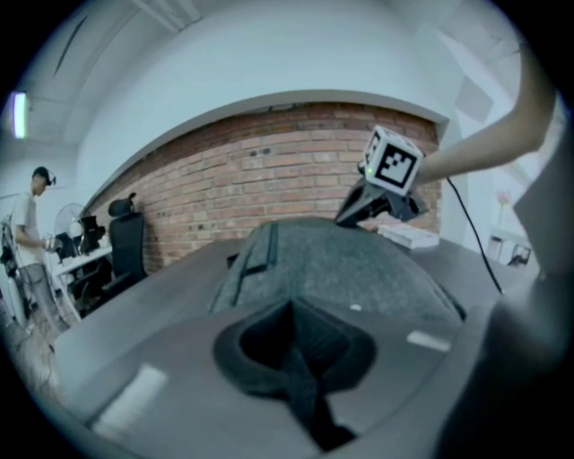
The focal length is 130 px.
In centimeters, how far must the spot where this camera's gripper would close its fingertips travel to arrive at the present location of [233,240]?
66.9

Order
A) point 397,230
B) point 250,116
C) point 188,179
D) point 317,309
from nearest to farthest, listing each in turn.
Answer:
point 317,309 < point 397,230 < point 250,116 < point 188,179

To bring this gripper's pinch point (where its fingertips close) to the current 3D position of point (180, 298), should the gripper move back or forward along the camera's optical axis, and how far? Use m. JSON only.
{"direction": "forward", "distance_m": 0.136}

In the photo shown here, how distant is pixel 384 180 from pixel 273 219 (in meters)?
0.565

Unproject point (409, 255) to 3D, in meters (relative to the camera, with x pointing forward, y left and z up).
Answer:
(0.353, -0.401, -0.082)

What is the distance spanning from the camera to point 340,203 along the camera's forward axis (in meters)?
0.634

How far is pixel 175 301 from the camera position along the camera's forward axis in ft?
0.769

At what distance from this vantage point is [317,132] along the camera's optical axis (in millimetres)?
567

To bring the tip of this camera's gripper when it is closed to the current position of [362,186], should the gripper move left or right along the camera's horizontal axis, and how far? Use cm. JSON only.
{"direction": "right", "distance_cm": 13.7}

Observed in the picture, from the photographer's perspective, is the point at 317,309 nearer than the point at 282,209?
Yes

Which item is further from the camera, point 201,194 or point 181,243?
point 181,243

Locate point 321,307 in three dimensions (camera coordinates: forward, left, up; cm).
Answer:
(8.5, -2.3, -5.3)

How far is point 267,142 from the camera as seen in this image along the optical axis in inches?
23.69

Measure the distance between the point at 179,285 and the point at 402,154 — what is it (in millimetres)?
540

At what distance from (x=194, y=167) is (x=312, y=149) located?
67.9 centimetres

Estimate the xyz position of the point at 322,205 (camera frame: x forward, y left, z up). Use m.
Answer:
(0.647, -0.170, 0.120)

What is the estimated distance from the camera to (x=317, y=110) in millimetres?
539

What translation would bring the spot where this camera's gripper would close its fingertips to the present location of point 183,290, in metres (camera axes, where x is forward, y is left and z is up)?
(0.168, 0.275, -0.102)

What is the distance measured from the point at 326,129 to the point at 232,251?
0.723m

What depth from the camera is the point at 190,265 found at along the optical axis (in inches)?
16.60

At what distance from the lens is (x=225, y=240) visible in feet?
2.366

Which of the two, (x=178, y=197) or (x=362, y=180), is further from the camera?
(x=178, y=197)

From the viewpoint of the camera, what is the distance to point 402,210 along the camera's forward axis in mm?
186

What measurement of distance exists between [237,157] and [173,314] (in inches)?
27.71

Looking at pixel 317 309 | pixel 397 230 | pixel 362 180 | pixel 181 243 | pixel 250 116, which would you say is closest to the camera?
pixel 317 309

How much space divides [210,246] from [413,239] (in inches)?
34.95

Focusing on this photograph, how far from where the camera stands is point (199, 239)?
763 mm
